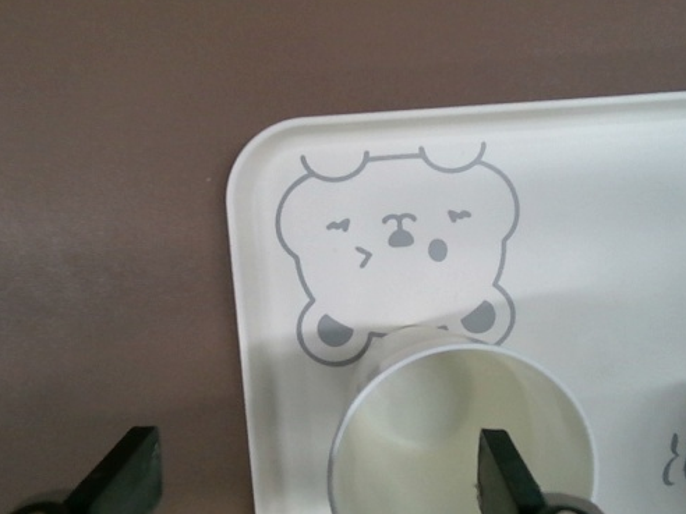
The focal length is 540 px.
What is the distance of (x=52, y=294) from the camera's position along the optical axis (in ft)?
0.761

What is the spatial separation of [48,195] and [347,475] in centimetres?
16.9

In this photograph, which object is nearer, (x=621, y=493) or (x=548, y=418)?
(x=548, y=418)

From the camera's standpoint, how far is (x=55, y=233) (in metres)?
0.231

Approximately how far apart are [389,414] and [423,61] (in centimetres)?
15.2

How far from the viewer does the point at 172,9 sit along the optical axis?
227mm

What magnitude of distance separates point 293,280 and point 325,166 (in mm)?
50

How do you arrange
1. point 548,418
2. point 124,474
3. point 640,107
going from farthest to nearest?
point 640,107 > point 548,418 > point 124,474

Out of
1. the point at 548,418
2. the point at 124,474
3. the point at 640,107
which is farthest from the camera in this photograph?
the point at 640,107

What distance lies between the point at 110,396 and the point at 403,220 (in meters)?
0.147

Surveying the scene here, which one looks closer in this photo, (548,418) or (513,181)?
(548,418)

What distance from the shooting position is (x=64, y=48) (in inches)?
8.93

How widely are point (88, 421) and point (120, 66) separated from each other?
15.3 centimetres

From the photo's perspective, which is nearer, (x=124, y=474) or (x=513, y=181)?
(x=124, y=474)

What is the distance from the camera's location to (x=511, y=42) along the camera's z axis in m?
0.229

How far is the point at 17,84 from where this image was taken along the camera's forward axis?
0.227 metres

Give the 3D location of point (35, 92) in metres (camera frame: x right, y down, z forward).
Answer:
(-0.129, -0.069, 0.228)

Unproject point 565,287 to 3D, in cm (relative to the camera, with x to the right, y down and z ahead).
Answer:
(9.7, 1.3, 23.3)

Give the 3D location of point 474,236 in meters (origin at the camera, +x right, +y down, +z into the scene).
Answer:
(0.057, -0.009, 0.231)

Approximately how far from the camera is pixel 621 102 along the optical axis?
0.223m

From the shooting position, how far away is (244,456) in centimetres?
23.6

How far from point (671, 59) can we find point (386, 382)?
188mm

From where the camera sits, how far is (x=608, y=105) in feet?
0.733
